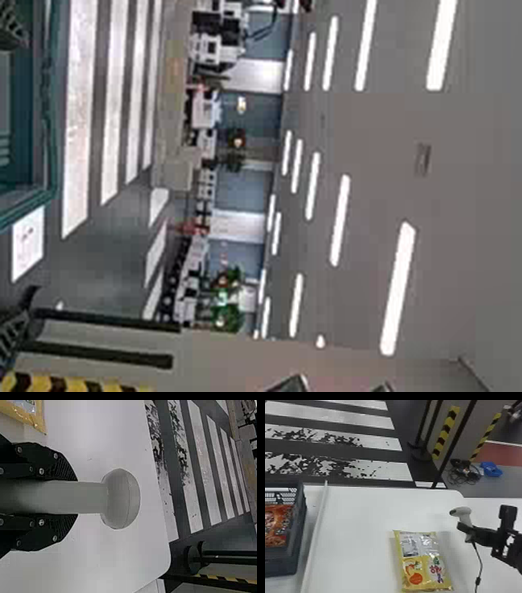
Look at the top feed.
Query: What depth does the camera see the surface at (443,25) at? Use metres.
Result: About 4.062 metres.
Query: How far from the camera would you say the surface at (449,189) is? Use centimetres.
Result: Roughly 370.2 centimetres.
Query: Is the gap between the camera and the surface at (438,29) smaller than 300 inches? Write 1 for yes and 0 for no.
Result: 1
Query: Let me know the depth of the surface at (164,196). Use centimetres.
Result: It's roughly 832.0 centimetres from the lens.
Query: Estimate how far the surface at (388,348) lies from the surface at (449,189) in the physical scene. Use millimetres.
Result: That's roughly 1671 millimetres.
